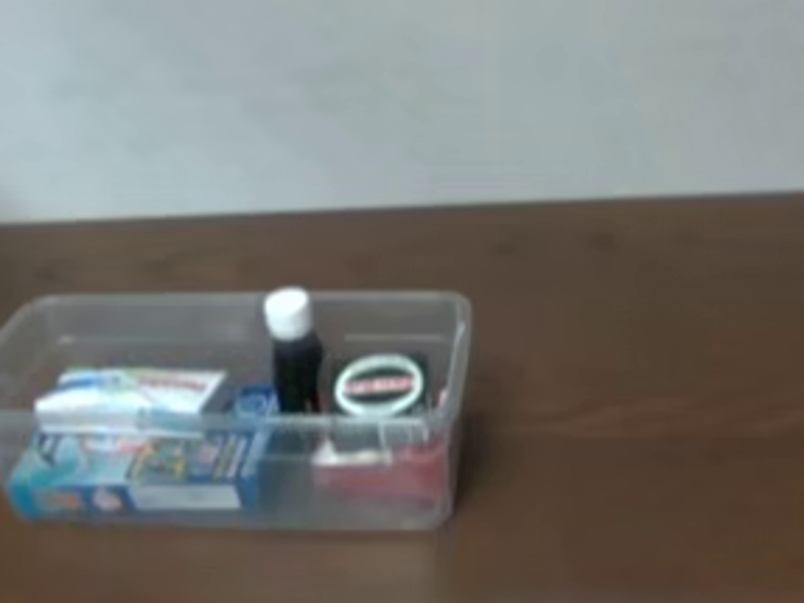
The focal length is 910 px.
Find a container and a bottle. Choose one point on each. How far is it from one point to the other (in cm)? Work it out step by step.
Container: pixel (337, 472), depth ~ 54.0 cm
Bottle: pixel (287, 304), depth ~ 57.9 cm
Offset in the image plane ~ 10.6 cm
Depth offset = 57.9 - 54.0 = 3.9 cm
Straight-line distance = sqrt(offset in the image plane**2 + depth offset**2) = sqrt(10.6**2 + 3.9**2) = 11.3 cm
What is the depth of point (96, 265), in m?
0.884
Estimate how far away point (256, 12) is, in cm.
82.7
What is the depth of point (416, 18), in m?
0.819
